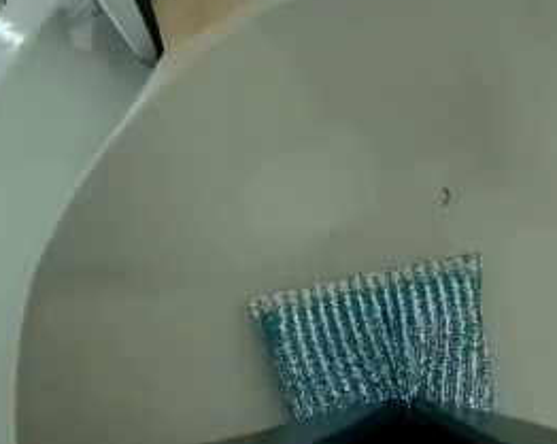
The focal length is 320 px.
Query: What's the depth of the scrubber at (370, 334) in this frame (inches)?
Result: 4.6 inches
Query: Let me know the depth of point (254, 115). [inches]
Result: 5.8 inches
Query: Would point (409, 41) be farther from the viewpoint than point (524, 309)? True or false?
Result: True
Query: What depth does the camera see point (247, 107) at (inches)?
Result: 5.7 inches
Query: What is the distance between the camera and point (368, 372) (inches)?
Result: 4.3 inches
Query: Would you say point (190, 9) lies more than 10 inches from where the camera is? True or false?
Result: False
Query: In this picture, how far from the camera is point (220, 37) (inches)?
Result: 5.4 inches
